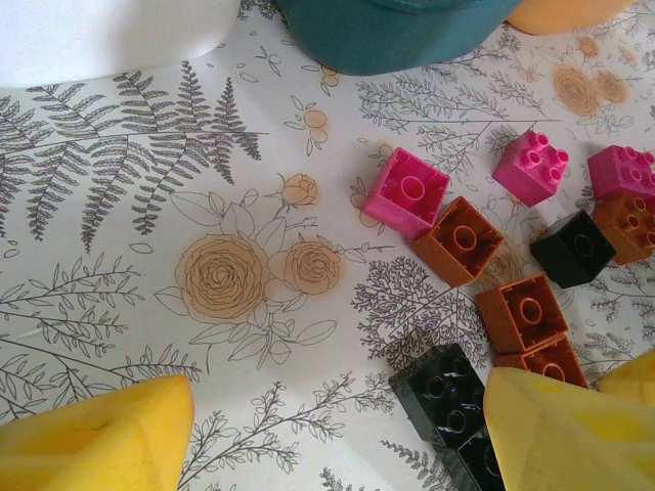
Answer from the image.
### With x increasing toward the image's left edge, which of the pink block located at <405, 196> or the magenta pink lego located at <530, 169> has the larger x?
the pink block

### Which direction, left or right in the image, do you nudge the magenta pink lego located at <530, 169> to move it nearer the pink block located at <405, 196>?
left

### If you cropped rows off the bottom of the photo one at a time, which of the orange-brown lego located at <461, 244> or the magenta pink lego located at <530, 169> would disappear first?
the orange-brown lego

